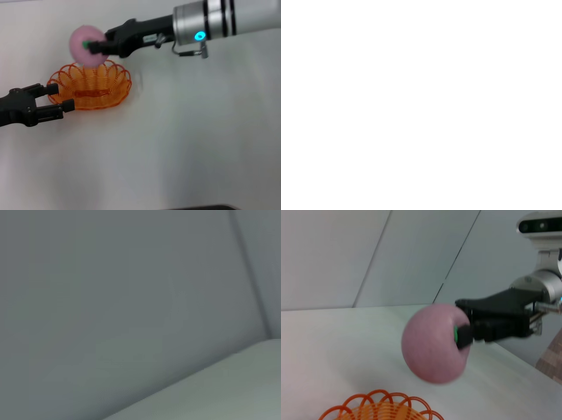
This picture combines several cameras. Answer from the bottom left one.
how far away is pixel (210, 324) from the camera in this shot
Report lengths in centimeters.
=> Approximately 77.6 cm
What distance separates pixel (112, 285) from the camera (centimeters)?
=> Approximately 72.7 cm
Along the viewing direction, how far away is pixel (12, 357) (centimeters)?
=> Approximately 70.4 cm
what depth is pixel (167, 418) at
Report lengths in centimeters.
=> Approximately 68.7 cm
distance camera pixel (6, 307)
Report lengths in centimeters.
=> Approximately 69.2 cm
Checking: how far is pixel (112, 285) from pixel (210, 324) (centimeters)?
=> Approximately 13.5 cm
At what distance from the camera does pixel (200, 212) appear (centimeters)?
=> Approximately 74.8 cm
Straight-line distance, pixel (60, 405) to pixel (200, 212) (centimeters)?
=> Approximately 27.7 cm
